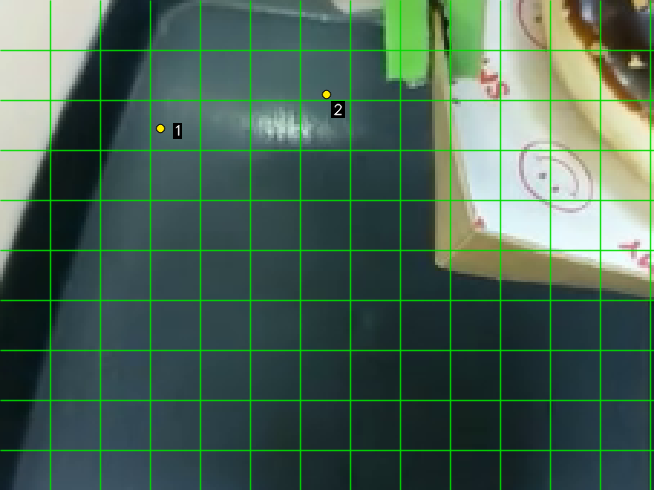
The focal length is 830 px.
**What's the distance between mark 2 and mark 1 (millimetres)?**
Around 81 millimeters, point to point.

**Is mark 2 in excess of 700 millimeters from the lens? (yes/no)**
no

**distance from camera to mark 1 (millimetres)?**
It's roughly 382 millimeters from the lens.

